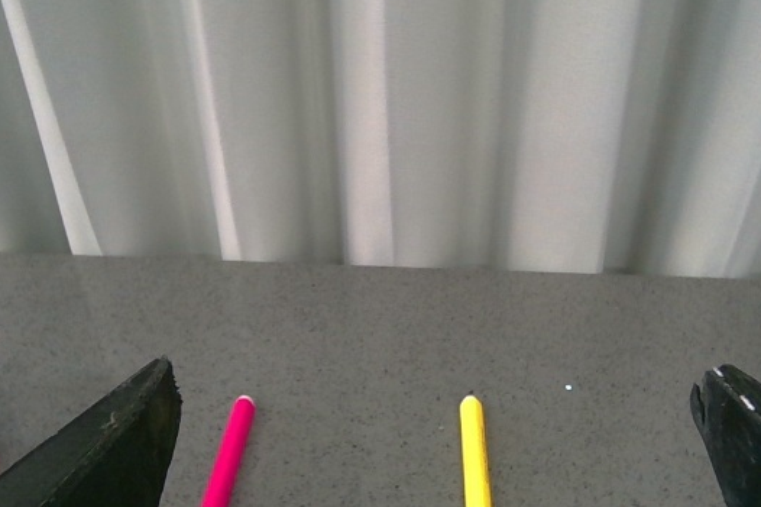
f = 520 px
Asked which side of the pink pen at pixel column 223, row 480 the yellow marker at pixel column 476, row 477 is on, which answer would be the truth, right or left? right
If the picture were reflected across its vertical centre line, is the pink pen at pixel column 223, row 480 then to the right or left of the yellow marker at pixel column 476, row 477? right
